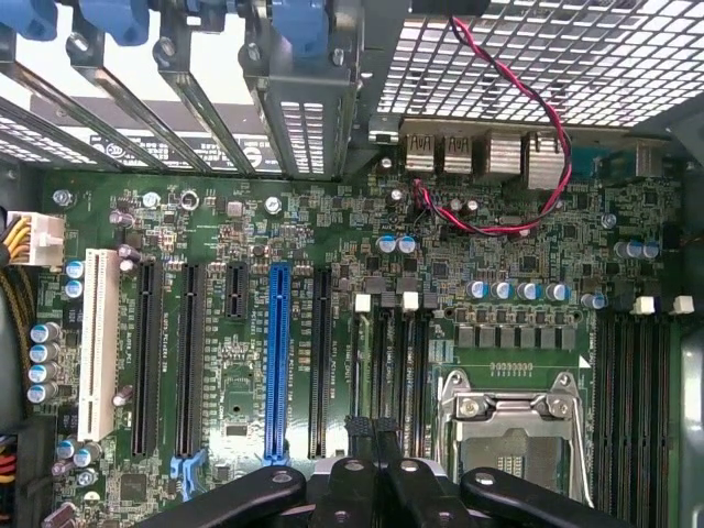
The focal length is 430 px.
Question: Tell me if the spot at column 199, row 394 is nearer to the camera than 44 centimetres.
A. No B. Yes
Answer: B

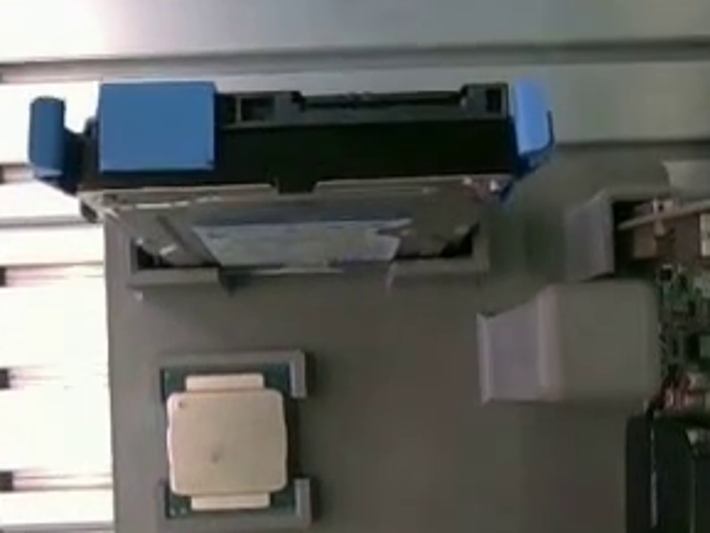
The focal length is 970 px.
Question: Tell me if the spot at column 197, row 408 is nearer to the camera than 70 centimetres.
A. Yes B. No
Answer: A

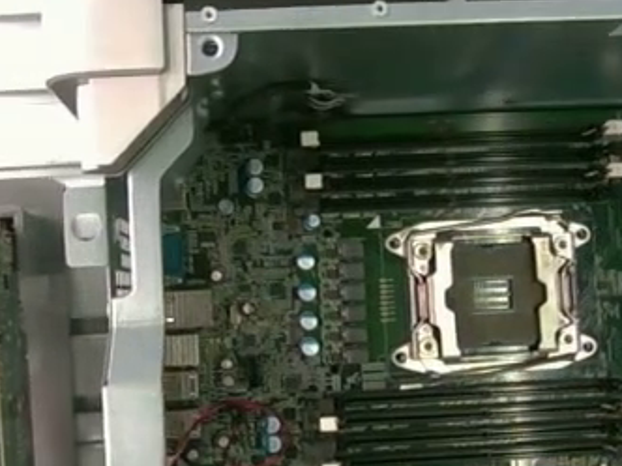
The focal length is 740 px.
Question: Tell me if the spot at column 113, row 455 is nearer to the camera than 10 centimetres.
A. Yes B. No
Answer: B

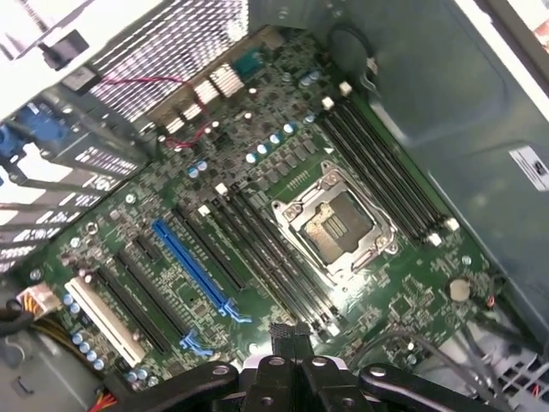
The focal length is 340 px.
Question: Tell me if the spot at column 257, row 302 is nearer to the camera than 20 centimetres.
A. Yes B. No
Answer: B

